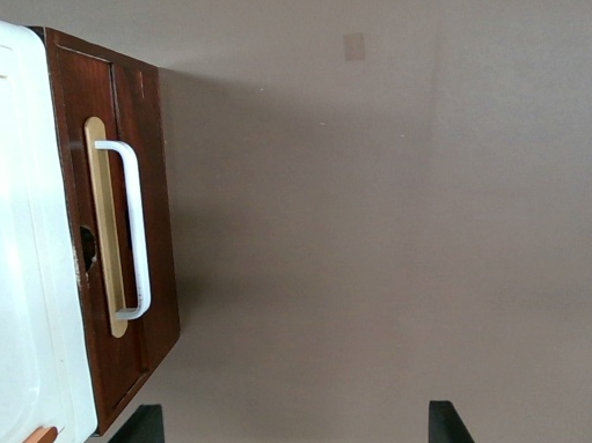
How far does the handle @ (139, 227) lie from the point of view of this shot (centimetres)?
42.9 cm
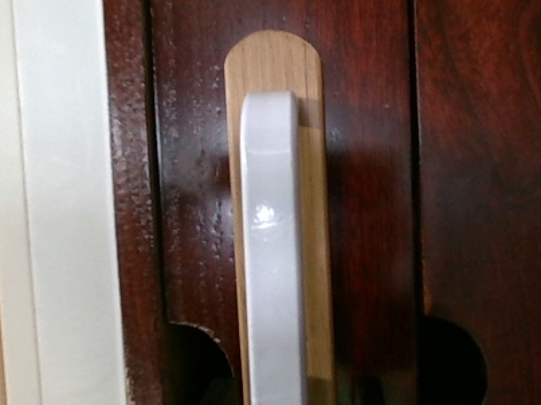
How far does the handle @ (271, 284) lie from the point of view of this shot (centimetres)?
13.0 cm
